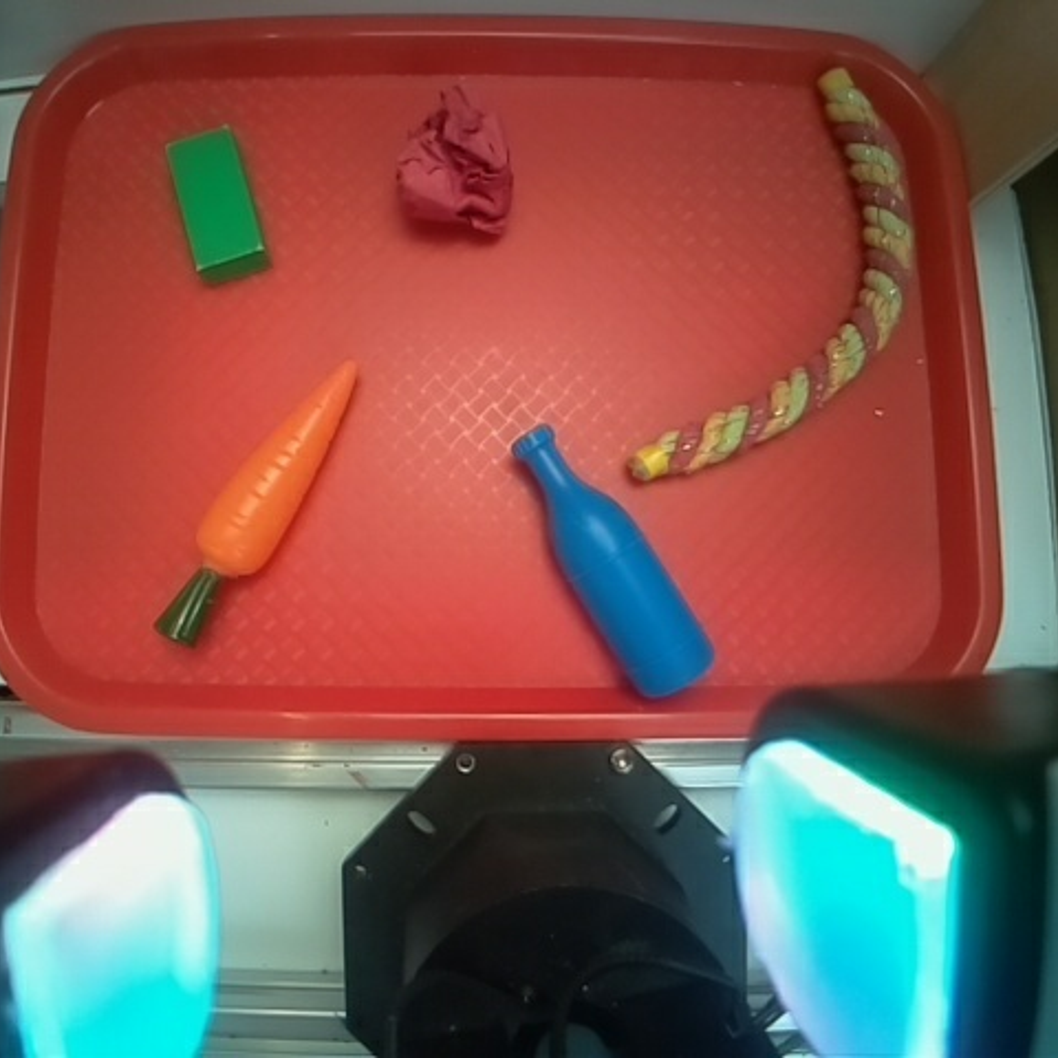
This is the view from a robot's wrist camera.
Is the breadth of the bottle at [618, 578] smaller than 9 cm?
yes
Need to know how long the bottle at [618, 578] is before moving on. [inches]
Maybe 5 in.
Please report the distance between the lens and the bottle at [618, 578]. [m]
0.29 m.
